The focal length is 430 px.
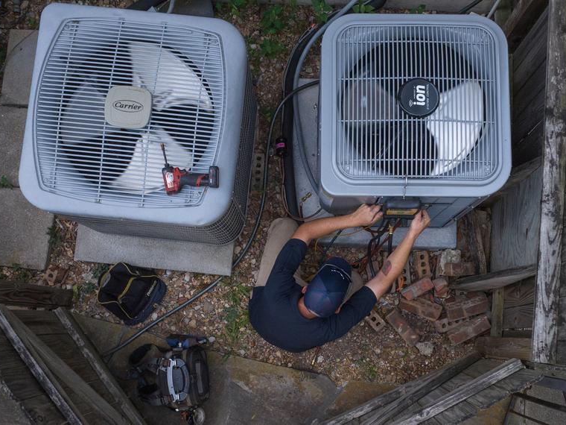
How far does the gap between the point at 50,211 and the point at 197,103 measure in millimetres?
843

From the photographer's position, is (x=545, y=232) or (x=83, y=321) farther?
(x=83, y=321)

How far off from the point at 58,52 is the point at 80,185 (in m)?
0.63

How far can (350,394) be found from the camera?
3125 millimetres

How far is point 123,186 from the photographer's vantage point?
6.47 feet

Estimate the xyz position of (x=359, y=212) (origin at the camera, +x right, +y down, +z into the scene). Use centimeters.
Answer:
(39, 0, 220)

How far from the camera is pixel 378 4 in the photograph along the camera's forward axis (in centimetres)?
316

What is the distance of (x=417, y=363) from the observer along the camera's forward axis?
3118 mm

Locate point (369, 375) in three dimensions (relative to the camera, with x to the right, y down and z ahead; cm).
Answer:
(63, 118, 313)

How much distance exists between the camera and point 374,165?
1871mm

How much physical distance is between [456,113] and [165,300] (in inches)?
94.1

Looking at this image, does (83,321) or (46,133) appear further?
(83,321)

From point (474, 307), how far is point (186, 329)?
82.5 inches

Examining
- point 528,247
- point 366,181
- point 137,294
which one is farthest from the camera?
point 137,294

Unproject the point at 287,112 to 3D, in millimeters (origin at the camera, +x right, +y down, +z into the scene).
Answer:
(35, -709, 3090)

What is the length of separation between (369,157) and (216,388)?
2.16m

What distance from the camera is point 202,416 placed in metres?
3.10

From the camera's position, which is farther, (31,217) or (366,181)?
(31,217)

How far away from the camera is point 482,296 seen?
3100 mm

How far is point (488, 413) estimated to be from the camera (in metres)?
3.11

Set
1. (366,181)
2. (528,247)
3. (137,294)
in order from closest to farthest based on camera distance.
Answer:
(366,181) → (528,247) → (137,294)

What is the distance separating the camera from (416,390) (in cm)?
274

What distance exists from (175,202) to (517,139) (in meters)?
2.19
